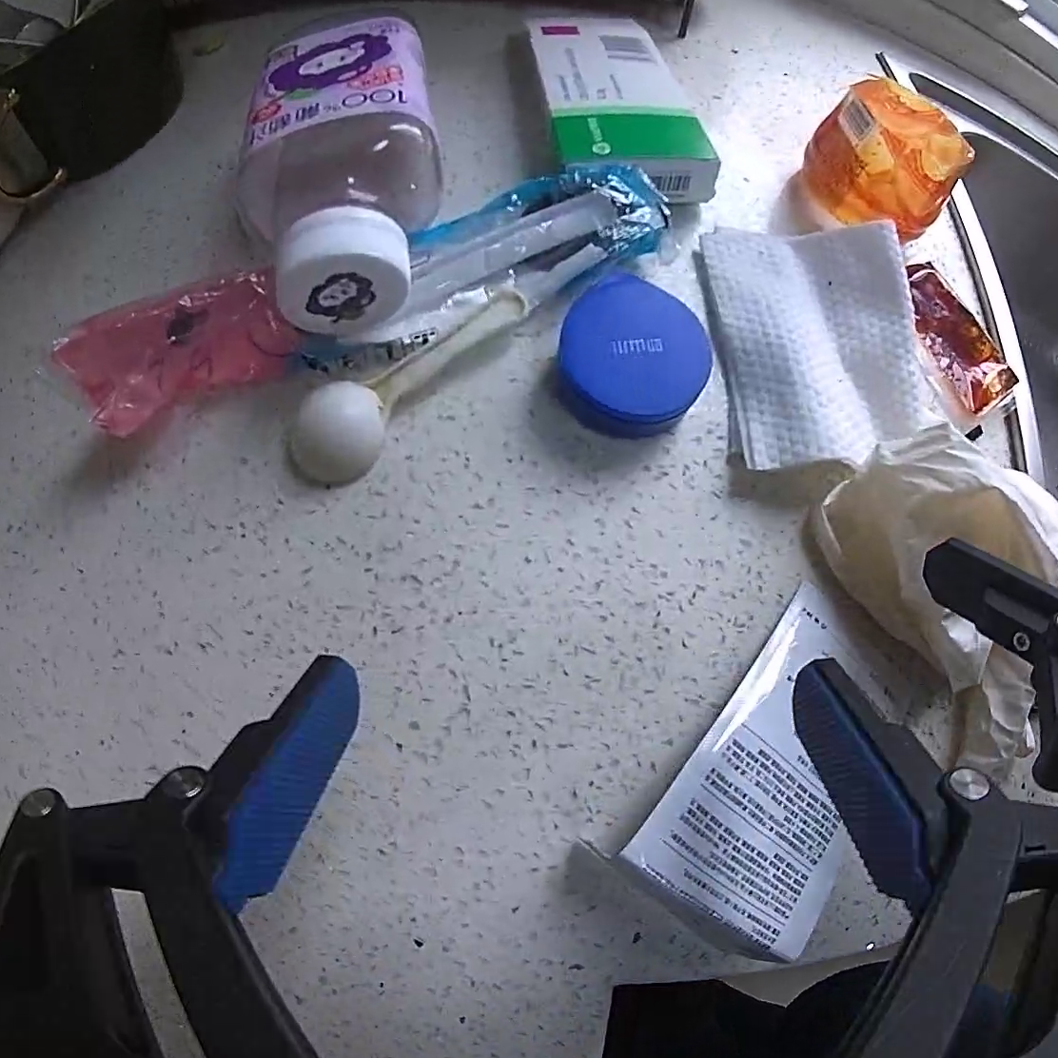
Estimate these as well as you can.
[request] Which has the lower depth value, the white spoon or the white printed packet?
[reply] The white printed packet.
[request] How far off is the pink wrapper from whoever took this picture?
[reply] About 14.1 centimetres.
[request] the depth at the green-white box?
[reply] About 17.6 centimetres.
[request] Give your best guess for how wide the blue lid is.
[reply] About 4.2 centimetres.
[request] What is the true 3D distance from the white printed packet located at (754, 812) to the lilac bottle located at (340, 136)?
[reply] About 21.1 centimetres.
